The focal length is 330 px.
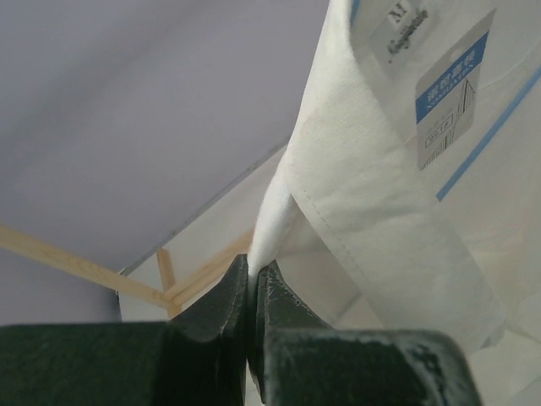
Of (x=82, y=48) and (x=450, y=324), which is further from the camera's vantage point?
(x=82, y=48)

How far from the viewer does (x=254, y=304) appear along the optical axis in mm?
88

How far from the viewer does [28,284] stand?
1.956 feet

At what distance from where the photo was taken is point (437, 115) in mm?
182

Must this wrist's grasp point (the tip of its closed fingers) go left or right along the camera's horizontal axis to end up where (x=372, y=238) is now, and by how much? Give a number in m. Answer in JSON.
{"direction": "right", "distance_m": 0.042}

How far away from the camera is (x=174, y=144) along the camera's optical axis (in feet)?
2.068

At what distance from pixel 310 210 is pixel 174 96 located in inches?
21.20

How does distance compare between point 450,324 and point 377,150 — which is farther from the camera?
point 450,324

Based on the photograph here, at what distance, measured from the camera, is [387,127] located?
102 millimetres

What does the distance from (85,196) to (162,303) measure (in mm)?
252

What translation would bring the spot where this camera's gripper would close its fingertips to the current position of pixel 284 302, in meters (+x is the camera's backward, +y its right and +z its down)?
(0.059, 0.011, 0.001)

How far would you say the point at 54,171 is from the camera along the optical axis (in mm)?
572

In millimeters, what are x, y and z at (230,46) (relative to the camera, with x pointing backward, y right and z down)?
(-565, -77, -274)

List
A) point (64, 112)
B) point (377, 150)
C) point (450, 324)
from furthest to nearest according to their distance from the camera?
point (64, 112), point (450, 324), point (377, 150)

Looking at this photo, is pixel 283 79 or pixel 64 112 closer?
pixel 64 112

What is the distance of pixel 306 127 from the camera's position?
107mm

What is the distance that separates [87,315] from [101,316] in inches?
1.32

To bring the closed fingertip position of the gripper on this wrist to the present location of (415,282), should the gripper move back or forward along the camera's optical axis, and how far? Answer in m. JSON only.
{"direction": "back", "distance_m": 0.028}

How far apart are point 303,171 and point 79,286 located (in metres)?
0.751

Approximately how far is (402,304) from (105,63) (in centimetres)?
55.8

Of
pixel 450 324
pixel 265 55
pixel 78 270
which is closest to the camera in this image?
pixel 450 324

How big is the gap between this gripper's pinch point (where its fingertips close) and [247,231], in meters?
0.438

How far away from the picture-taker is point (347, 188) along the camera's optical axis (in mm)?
109

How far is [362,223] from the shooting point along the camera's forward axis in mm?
114

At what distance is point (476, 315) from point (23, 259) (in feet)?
2.481

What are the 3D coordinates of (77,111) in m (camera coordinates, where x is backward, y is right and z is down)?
(-0.530, -0.322, -0.154)

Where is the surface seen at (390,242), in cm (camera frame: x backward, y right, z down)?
(-11.5, 4.1, 1.3)
